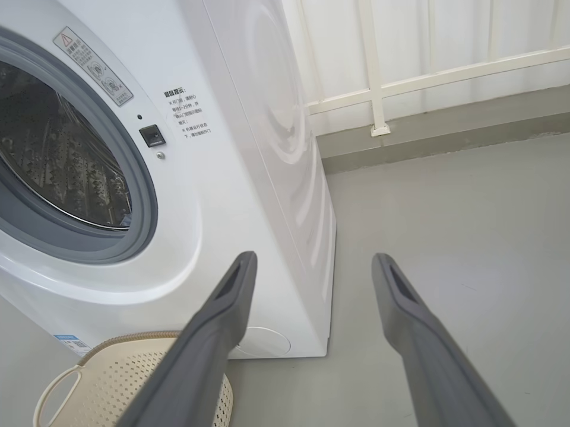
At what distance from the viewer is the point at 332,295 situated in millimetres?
637

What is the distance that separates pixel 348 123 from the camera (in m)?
1.13

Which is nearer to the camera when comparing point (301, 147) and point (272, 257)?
point (272, 257)

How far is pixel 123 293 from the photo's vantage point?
0.51 m

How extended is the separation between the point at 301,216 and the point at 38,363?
2.772 feet

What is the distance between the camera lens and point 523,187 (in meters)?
0.72

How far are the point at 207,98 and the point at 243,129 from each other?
0.177ft

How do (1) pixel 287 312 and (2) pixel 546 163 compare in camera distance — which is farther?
(2) pixel 546 163

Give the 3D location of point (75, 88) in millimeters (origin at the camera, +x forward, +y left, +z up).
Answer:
(307, 217, 131)

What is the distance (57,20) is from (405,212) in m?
0.78

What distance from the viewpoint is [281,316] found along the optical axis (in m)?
0.45

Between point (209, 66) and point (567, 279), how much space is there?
2.212 ft

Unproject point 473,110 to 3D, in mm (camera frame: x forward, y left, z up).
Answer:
(1026, -709, 388)

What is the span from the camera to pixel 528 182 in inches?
28.64

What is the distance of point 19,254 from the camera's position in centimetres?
50.0

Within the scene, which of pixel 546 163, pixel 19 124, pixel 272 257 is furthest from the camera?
pixel 546 163

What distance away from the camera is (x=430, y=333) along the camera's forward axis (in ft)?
0.22

